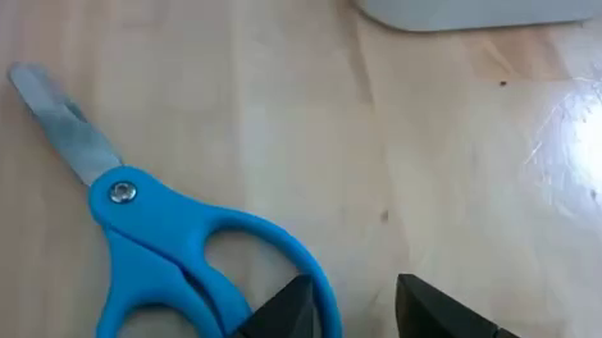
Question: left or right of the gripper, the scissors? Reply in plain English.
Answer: To center on the scissors, the arm must translate left.

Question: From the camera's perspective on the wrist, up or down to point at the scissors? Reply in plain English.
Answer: For the fingers to point right at the scissors, the wrist-cam view says move up.

